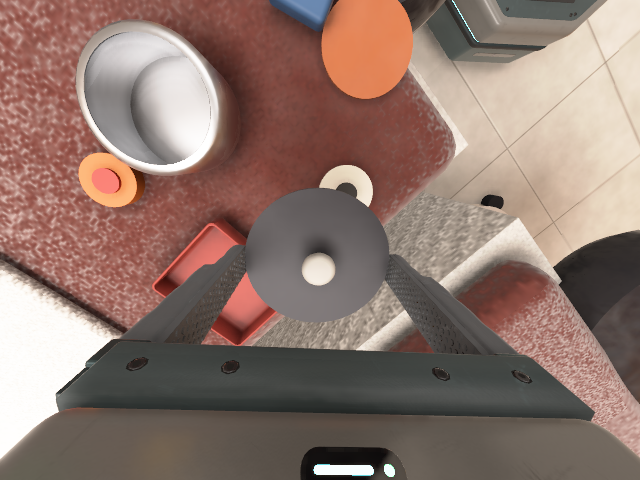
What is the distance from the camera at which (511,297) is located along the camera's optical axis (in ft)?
1.346

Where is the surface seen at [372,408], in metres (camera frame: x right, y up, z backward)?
(0.012, -0.040, -0.058)

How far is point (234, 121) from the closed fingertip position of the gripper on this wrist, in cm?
17.3

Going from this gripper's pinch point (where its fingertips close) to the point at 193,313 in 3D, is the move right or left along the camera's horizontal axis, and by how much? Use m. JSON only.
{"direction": "left", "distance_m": 0.055}

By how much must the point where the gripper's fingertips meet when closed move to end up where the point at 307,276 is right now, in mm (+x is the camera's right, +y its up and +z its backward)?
(-7, -8, 23)

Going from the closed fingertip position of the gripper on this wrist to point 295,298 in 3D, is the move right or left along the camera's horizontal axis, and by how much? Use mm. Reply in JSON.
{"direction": "left", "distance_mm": 19}

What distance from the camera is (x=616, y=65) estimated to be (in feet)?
3.115

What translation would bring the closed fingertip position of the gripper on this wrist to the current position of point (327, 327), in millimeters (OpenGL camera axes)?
(23, -225, -473)

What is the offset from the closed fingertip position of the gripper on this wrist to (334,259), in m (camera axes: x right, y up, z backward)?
(0.014, 0.003, 0.005)

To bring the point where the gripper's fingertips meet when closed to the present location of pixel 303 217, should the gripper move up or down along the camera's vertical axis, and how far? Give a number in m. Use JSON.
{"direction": "up", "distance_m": 0.037}

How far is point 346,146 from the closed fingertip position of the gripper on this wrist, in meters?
0.165

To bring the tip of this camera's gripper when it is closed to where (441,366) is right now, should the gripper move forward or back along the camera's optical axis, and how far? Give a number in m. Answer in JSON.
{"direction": "back", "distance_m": 0.136}

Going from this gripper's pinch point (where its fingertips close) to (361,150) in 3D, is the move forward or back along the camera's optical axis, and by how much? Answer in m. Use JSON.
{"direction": "forward", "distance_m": 0.093}

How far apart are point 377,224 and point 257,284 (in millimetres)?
112

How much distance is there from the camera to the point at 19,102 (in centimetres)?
25.9

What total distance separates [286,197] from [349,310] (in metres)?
0.114

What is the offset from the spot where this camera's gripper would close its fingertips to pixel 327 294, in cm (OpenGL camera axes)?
(0.9, -2.8, -0.5)

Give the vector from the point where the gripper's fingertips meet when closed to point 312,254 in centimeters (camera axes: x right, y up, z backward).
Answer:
(-0.4, 0.9, 2.3)

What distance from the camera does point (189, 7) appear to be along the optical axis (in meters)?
0.245

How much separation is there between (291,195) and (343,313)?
0.114m
